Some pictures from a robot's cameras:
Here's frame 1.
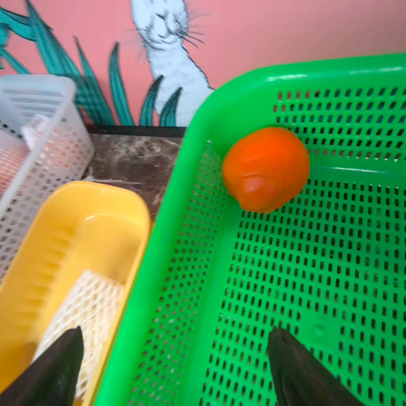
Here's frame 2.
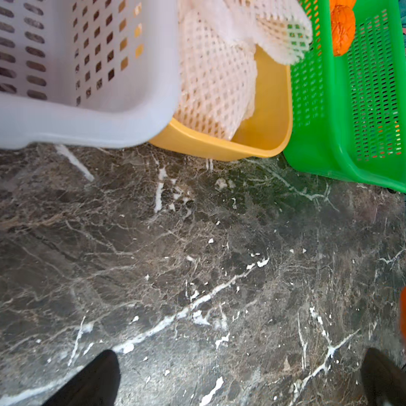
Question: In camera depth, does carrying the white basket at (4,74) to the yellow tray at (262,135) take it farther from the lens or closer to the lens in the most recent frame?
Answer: farther

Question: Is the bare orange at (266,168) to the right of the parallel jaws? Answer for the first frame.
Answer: yes

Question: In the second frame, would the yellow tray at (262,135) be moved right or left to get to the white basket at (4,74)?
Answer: left

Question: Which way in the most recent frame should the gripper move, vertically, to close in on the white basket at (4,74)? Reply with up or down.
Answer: up

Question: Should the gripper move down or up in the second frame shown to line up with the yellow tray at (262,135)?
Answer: up

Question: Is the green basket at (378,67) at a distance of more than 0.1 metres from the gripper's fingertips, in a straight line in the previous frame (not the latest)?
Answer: yes

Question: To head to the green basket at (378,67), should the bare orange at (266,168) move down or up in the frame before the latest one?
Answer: up

